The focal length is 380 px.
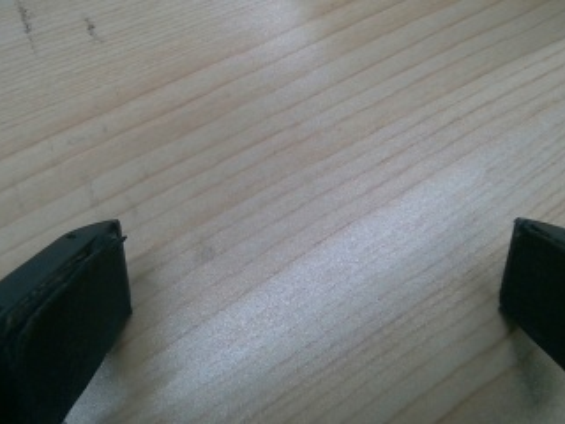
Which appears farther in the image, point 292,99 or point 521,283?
point 292,99

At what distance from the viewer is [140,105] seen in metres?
0.124

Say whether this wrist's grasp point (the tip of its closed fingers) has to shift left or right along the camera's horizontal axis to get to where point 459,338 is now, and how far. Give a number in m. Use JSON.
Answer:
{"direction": "right", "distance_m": 0.036}

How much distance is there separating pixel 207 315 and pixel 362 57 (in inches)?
3.96

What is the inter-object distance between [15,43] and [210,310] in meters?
0.125

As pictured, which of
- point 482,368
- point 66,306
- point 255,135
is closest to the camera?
point 66,306

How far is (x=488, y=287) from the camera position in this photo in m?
0.098

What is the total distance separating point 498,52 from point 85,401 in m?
0.165

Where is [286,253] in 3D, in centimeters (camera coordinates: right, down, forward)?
(0.1, 1.1, 10.2)

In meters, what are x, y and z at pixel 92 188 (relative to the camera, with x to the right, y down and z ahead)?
(-0.056, -0.007, 0.111)

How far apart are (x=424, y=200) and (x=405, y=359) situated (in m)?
0.044

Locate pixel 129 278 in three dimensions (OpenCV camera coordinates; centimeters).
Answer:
(-4.0, 1.7, 9.8)

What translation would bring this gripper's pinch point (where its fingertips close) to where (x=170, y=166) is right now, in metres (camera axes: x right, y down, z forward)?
(-0.041, -0.021, 0.000)

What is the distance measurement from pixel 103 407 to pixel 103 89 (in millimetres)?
97

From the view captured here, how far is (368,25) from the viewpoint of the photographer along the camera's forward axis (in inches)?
5.58

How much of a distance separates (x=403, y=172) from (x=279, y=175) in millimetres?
36

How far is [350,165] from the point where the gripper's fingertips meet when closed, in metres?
0.025

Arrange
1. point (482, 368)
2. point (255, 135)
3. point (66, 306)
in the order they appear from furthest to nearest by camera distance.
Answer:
1. point (255, 135)
2. point (482, 368)
3. point (66, 306)

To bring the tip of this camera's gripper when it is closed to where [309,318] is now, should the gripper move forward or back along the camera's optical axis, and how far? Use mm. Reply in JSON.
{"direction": "back", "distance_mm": 19}

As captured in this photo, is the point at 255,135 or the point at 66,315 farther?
the point at 255,135

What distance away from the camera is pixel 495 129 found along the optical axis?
0.121 m

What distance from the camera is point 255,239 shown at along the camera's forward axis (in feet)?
0.341

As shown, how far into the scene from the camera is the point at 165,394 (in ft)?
0.285

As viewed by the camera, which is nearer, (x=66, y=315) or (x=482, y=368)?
(x=66, y=315)

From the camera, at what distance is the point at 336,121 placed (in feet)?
0.400

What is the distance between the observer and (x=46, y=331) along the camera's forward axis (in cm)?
5.9

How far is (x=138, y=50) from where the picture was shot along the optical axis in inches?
5.34
